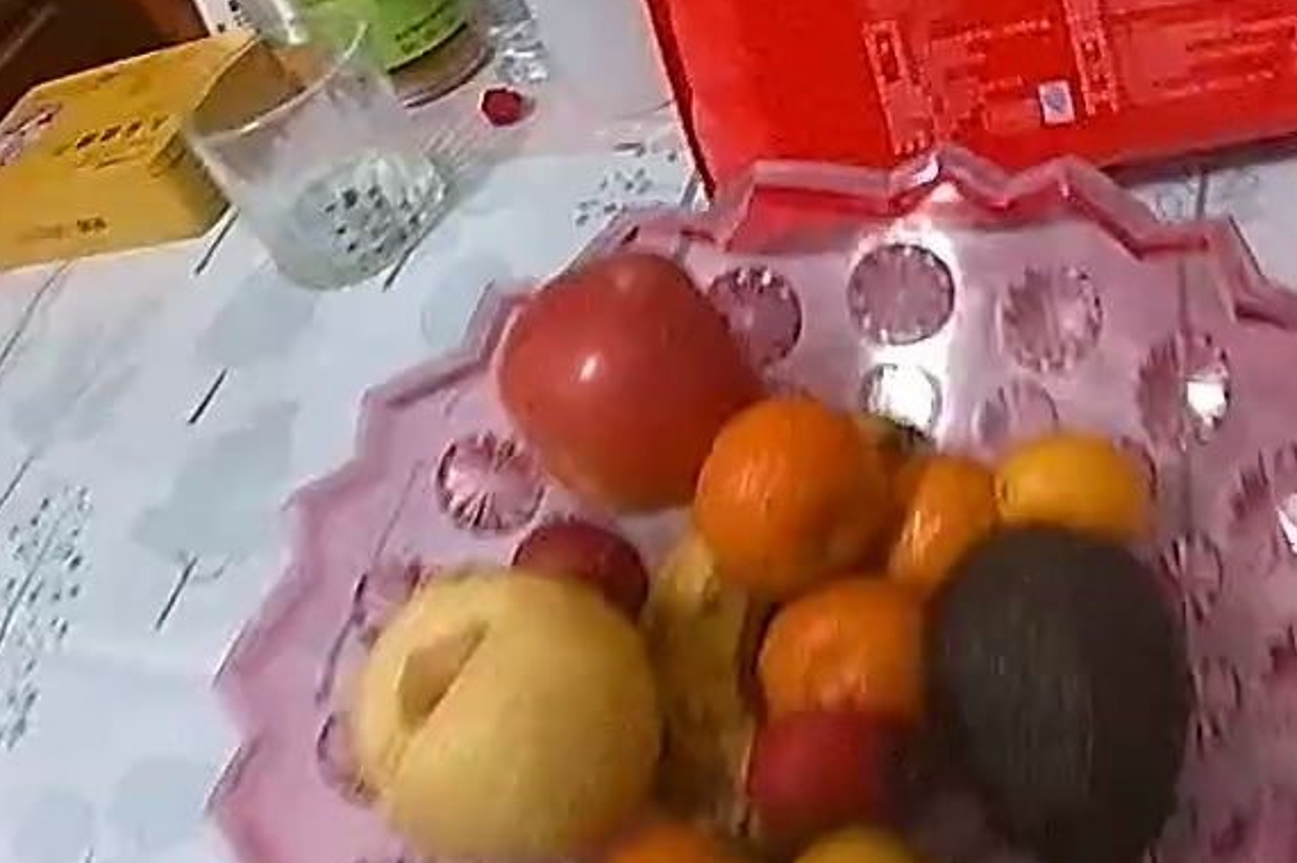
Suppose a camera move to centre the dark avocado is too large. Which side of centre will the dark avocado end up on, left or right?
Left
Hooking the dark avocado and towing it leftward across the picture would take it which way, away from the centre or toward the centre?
Toward the centre
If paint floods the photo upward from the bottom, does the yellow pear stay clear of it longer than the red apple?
No
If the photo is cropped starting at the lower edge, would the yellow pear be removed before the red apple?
Yes
